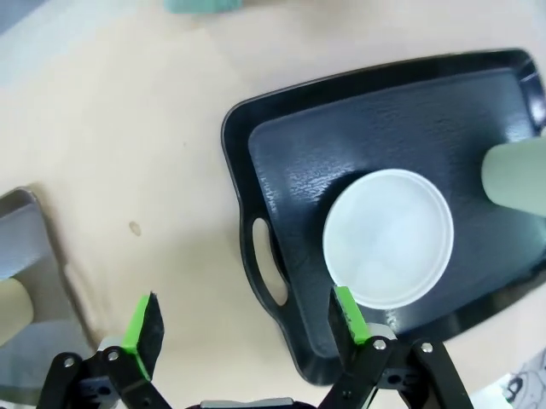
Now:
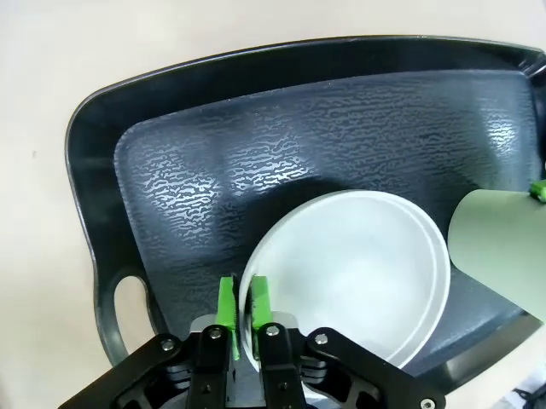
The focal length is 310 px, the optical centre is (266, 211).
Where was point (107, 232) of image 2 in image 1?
[247, 189]
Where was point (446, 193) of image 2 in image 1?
[461, 159]
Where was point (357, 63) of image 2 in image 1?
[389, 79]
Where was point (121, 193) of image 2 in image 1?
[254, 167]
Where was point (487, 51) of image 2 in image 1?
[478, 57]
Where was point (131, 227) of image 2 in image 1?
[260, 188]
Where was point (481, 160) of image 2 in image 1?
[485, 135]
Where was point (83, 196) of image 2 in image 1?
[233, 166]
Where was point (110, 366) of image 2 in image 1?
[234, 296]
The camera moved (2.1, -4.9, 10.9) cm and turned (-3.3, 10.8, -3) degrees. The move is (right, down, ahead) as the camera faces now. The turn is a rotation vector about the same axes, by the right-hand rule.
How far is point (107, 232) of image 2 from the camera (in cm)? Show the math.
Match in image 1: (247, 189)
Lens distortion: too large to triangulate
Depth ≈ 15.5 cm
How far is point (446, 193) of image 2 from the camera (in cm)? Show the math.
Match in image 1: (461, 159)
Lens distortion: too large to triangulate
Depth ≈ 19.9 cm
